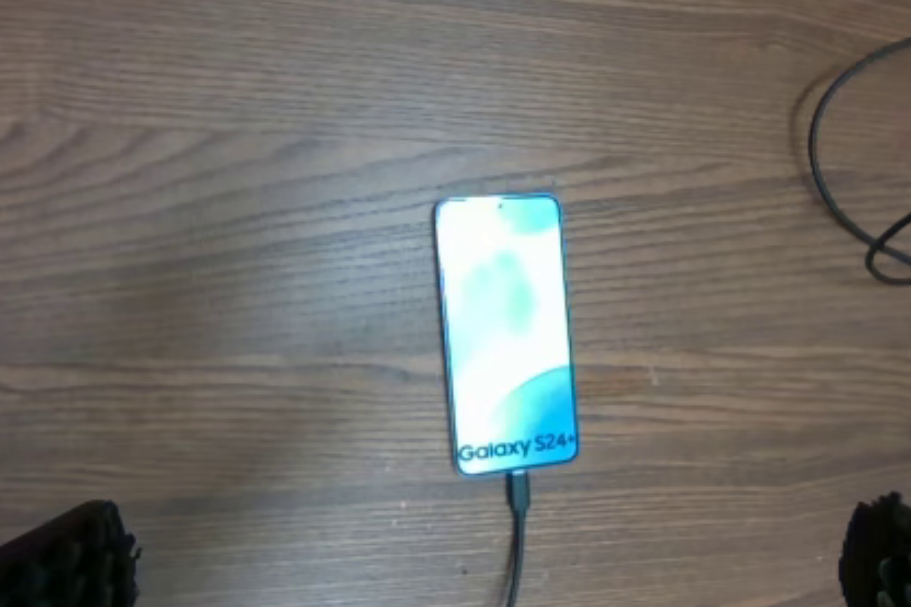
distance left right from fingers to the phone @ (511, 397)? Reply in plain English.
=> 22 millimetres to the right or so.
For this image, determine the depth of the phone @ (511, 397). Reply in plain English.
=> Approximately 411 millimetres.
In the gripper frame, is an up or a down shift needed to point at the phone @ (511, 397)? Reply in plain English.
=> You'd move down.
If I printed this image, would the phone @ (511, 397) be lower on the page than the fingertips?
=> No.
